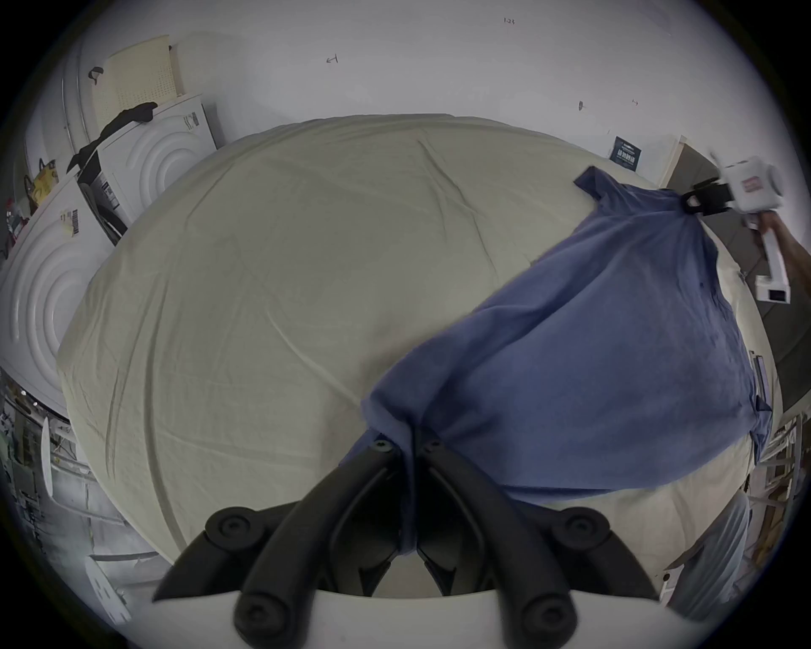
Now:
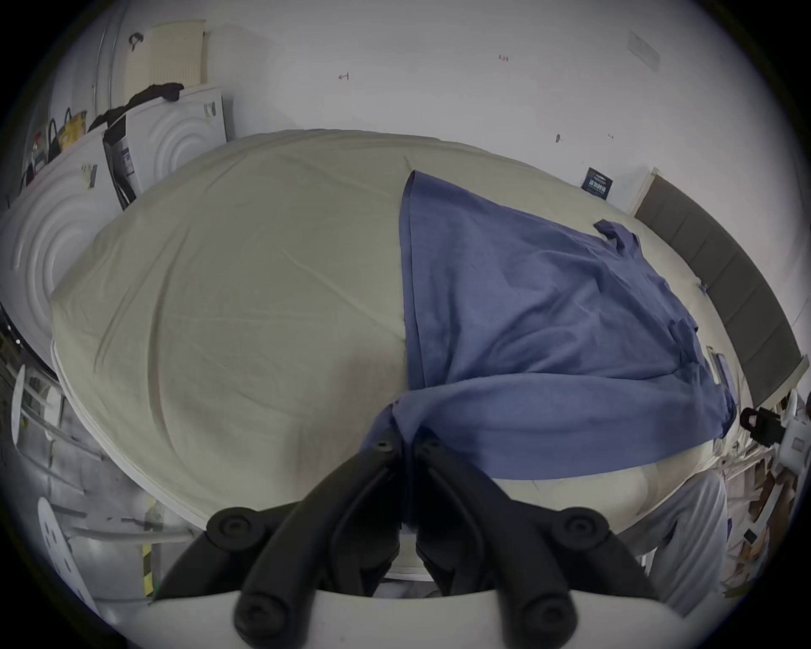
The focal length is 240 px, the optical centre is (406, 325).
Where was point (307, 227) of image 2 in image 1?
[304, 279]
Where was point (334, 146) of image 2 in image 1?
[332, 139]
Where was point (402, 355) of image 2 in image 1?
hidden
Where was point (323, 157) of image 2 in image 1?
[319, 156]
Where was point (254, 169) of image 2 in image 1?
[239, 183]
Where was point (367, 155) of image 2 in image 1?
[372, 146]
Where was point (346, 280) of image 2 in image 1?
[371, 385]
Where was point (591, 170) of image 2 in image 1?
[618, 139]
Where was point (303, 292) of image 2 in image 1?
[313, 412]
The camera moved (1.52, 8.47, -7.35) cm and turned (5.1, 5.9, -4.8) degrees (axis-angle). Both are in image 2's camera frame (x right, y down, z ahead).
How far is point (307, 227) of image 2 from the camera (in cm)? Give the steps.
In image 1: (304, 279)
Lens distortion: too large to triangulate
Depth by eye ≈ 25.1 cm
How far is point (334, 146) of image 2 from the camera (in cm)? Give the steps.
In image 1: (332, 139)
Lens distortion: too large to triangulate
Depth by eye ≈ 50.7 cm
